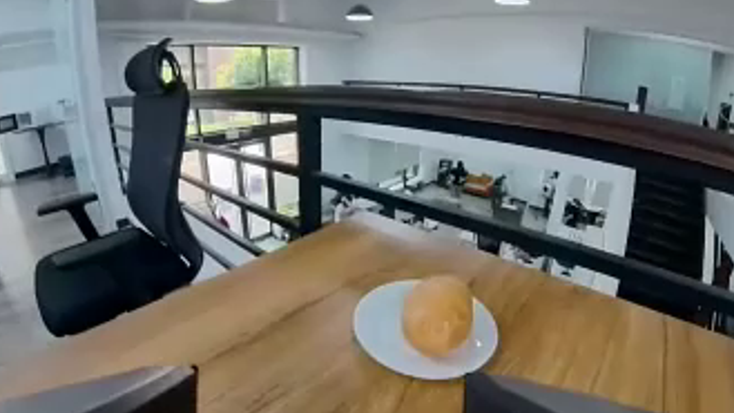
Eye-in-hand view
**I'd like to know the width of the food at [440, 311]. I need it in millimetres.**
67 mm.

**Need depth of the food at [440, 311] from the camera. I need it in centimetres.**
30.4 cm.

